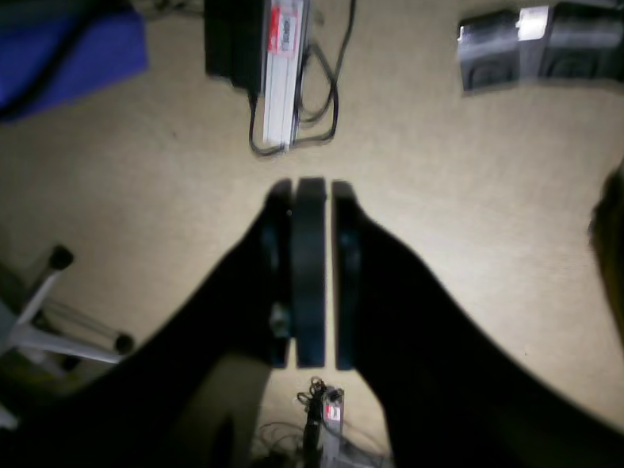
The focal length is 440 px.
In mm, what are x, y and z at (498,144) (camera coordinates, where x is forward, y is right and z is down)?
(818, 355, -170)

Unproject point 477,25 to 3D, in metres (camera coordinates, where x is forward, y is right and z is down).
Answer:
(0.686, 0.265, -0.332)

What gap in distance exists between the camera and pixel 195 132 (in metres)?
1.00

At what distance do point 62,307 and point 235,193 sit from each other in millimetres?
910

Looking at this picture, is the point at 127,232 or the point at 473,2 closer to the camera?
the point at 473,2

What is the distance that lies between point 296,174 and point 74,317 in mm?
1076

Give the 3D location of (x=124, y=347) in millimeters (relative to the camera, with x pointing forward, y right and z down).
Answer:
(1584, -677, 411)

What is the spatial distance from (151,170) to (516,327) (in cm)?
98.4

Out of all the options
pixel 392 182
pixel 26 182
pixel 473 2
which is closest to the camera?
pixel 473 2

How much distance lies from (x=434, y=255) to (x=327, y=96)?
0.43 m

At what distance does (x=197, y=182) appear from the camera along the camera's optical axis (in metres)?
1.07

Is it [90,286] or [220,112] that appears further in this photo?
[90,286]

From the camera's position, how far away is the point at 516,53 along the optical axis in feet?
2.21

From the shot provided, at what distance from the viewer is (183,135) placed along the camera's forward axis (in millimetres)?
1007

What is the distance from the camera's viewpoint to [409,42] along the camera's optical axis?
2.500 ft

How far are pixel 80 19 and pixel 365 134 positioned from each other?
68.7 cm

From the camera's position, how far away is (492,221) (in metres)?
0.91

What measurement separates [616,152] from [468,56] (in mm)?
328

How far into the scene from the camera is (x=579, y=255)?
89.7cm

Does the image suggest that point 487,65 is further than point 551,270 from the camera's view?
No

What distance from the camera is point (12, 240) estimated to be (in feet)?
4.56

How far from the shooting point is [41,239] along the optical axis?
1.35 meters

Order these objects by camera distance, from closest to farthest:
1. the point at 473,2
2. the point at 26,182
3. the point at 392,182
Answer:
1. the point at 473,2
2. the point at 392,182
3. the point at 26,182
